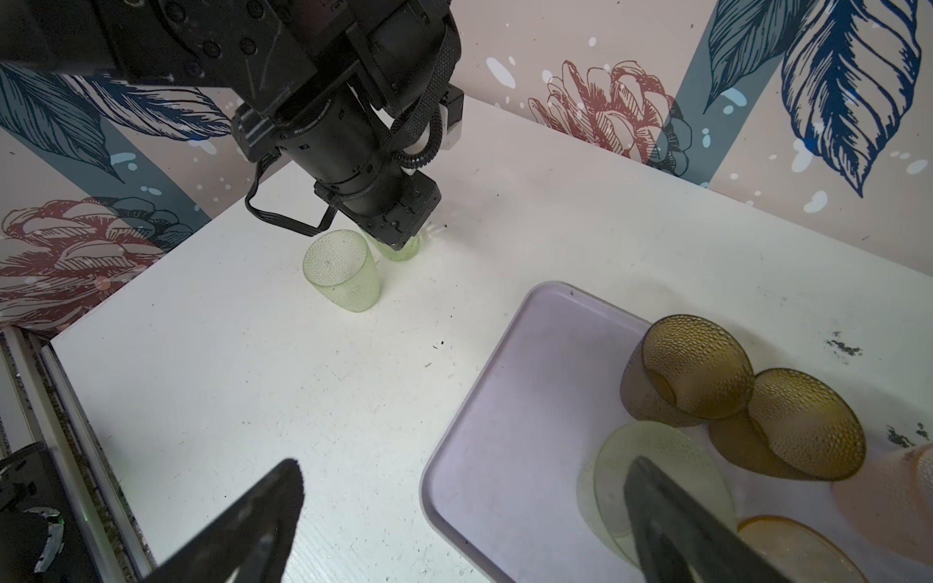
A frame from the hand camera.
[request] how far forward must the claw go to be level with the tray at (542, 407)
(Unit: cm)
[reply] 18.4
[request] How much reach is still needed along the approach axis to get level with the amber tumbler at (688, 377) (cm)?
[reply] 17.2
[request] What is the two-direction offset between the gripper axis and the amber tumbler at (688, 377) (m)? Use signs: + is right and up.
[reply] (0.210, -0.121)
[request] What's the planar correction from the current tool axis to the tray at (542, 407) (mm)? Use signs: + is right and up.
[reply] (82, -167)
